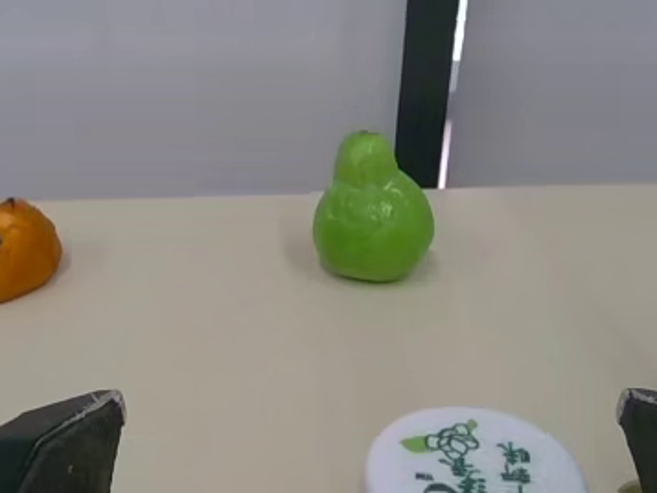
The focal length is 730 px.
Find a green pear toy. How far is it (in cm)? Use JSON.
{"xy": [374, 216], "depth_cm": 41.6}
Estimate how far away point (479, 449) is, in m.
0.092
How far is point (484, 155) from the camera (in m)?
0.708
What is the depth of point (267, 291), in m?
0.421
